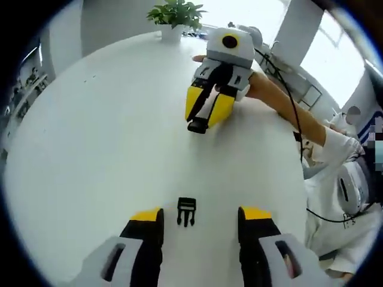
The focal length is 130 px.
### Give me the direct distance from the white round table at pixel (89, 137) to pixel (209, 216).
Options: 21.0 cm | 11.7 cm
21.0 cm

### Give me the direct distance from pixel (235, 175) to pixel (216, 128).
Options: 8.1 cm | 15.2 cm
8.1 cm

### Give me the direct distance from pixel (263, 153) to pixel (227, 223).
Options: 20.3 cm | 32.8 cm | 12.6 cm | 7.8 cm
12.6 cm

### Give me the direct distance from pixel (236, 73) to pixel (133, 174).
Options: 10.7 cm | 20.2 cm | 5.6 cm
20.2 cm

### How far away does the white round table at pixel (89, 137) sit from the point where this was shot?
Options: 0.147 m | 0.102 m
0.147 m

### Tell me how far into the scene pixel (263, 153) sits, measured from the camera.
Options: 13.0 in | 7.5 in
7.5 in

